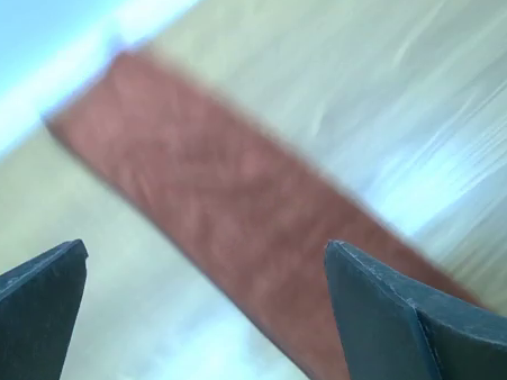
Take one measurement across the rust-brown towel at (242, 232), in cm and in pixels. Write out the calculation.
Real size: about 14.6 cm
Edge pixels: (205, 272), (307, 165)
Apparent size = sqrt((307 - 205)^2 + (272 - 165)^2) = 148 px
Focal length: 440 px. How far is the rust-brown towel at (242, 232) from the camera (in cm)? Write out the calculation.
Depth = focal length * real size / apparent size = 440 * 14.6 / 148 = 43.4 cm
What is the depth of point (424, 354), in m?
0.080
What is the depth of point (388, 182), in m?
0.418
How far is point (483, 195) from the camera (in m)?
0.399
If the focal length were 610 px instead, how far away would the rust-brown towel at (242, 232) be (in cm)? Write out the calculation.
Depth = focal length * real size / apparent size = 610 * 14.6 / 148 = 60.2 cm
